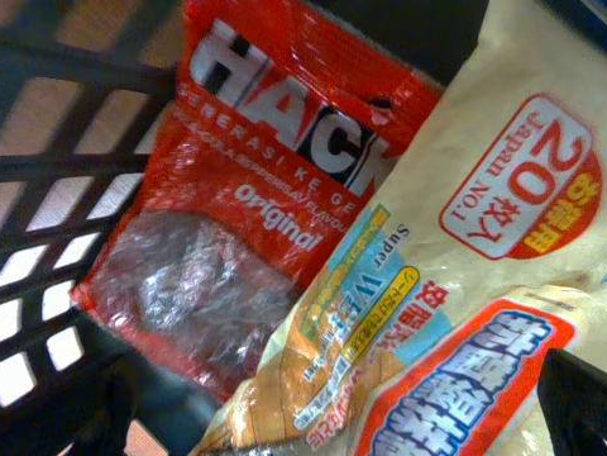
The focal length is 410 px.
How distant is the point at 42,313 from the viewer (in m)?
0.18

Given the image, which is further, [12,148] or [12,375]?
[12,375]

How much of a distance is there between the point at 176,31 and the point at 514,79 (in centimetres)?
8.7

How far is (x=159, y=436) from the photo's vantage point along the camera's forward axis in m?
0.20

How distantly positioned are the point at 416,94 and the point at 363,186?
1.15 inches

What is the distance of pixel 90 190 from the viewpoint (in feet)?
0.48

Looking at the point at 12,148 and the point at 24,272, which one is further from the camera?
the point at 24,272

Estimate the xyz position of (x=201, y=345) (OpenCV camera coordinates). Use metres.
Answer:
(-0.038, 0.044, 0.157)

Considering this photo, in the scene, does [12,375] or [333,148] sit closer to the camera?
[333,148]

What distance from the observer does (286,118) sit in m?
0.12

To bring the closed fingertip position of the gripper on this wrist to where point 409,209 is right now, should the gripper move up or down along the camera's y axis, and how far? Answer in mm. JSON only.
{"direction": "up", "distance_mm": 39}

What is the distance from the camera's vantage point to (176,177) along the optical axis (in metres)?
0.13

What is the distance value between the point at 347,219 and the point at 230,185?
37mm

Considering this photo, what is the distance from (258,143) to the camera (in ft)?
0.40

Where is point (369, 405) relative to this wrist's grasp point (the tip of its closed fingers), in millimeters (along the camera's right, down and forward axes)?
(12, 18, 22)

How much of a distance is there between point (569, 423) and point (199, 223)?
0.11m

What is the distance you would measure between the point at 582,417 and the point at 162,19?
0.13 meters

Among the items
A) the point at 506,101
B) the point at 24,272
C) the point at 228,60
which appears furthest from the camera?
the point at 24,272

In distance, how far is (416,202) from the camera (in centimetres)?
10.2

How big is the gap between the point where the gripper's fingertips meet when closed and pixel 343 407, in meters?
0.03

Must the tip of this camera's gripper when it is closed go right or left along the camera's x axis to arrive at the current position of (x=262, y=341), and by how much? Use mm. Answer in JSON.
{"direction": "left", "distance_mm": 22}

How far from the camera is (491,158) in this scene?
94 mm

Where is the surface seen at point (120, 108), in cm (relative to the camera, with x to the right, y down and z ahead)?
(-5.3, -3.5, 12.3)

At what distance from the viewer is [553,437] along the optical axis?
0.280 ft

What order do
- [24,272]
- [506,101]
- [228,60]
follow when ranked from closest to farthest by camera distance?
[506,101] < [228,60] < [24,272]

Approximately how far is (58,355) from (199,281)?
9.3 cm

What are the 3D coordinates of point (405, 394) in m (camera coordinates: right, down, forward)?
(0.029, 0.047, 0.114)
